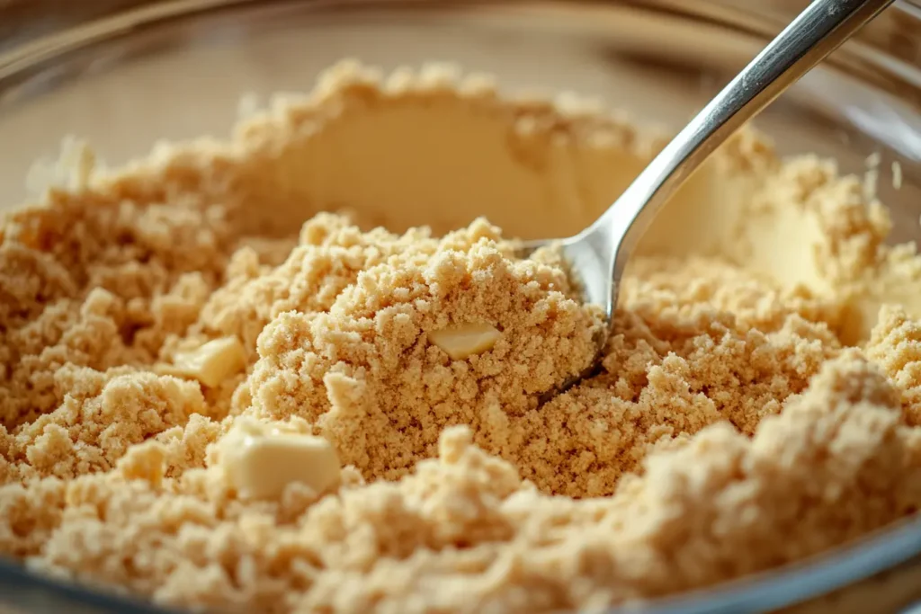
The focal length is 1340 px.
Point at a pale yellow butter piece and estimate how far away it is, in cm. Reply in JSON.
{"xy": [275, 460], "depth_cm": 17.7}
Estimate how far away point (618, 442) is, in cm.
19.7
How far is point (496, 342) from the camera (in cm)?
20.2
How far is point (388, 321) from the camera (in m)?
0.20
